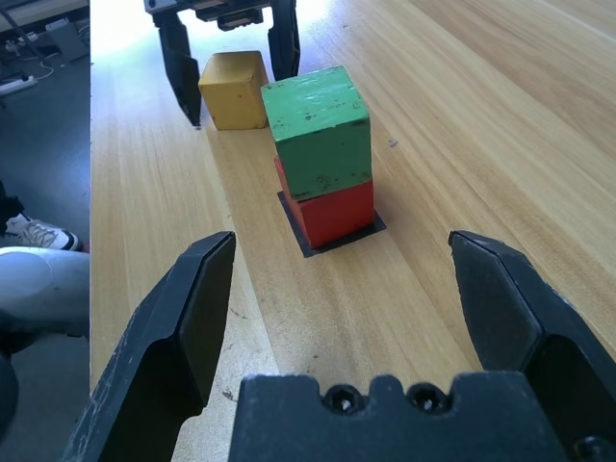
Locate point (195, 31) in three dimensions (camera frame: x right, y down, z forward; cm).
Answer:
(-10.7, -19.9, 38.4)

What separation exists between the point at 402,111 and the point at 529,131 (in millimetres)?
82

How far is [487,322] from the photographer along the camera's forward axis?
9.6 cm

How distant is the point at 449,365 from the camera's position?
0.164m

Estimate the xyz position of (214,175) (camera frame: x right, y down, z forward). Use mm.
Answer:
(-59, -35, 257)

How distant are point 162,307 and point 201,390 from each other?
0.022 m

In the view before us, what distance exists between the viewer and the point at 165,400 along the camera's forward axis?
82 millimetres

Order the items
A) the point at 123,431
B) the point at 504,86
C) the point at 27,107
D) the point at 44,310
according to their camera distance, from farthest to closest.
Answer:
the point at 27,107, the point at 44,310, the point at 504,86, the point at 123,431

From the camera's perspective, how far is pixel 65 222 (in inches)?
54.12

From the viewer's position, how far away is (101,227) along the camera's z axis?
0.797ft

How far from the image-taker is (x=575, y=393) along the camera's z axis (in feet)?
0.230

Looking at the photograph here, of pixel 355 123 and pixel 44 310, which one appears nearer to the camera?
pixel 355 123

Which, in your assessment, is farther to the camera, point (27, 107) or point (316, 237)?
point (27, 107)

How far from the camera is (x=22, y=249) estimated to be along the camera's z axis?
41.5cm

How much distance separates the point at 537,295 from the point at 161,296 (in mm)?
86

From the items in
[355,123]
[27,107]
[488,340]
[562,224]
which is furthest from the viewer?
[27,107]

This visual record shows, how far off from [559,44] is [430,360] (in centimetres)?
27.0

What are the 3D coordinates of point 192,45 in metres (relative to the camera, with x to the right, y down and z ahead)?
(-0.104, -0.176, 0.366)

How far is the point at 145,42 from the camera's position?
0.382m

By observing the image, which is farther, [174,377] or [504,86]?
[504,86]

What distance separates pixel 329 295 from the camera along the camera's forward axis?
0.632 feet

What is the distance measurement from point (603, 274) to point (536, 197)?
5.2cm

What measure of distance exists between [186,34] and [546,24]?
28.3cm
